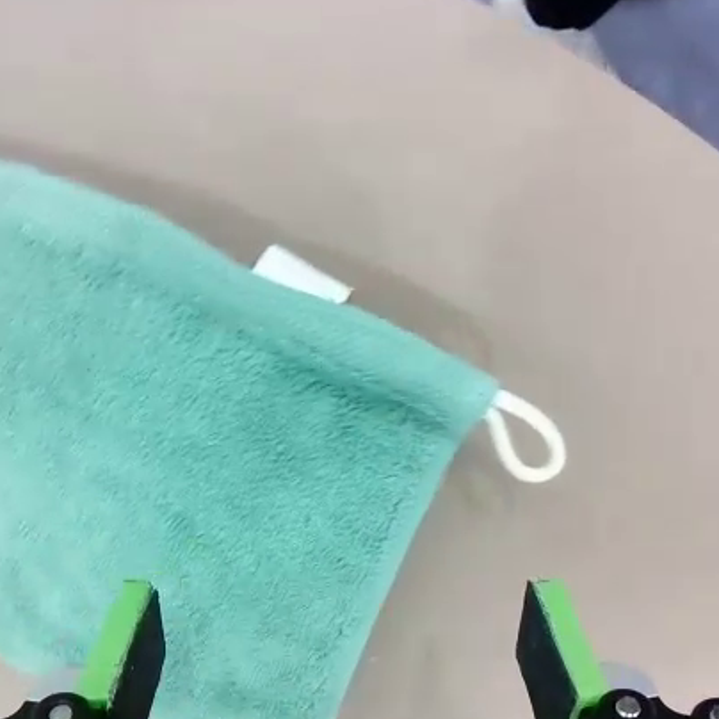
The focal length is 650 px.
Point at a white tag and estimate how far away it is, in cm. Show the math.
Position in the image: (301, 274)
Edges: (260, 256), (348, 299)
Span in the image = sqrt((348 - 260)^2 + (299 - 256)^2) = 98 px
Physical span ≈ 3.2 cm
Distance from the camera = focal length * physical span / span in the image = 650 * 3.2 / 98 = 21.2 cm
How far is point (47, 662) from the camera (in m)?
0.233
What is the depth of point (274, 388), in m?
0.212
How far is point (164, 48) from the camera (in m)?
0.195
